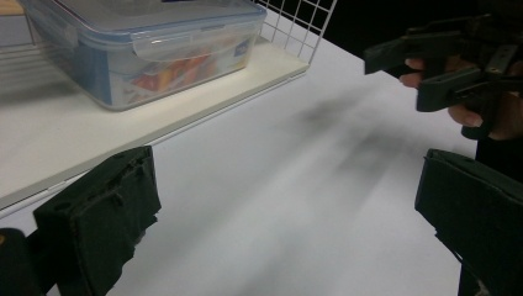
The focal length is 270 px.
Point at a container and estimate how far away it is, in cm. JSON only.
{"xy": [141, 42], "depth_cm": 19.0}
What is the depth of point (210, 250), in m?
0.172
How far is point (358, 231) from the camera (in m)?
0.216
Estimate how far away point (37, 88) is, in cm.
21.3
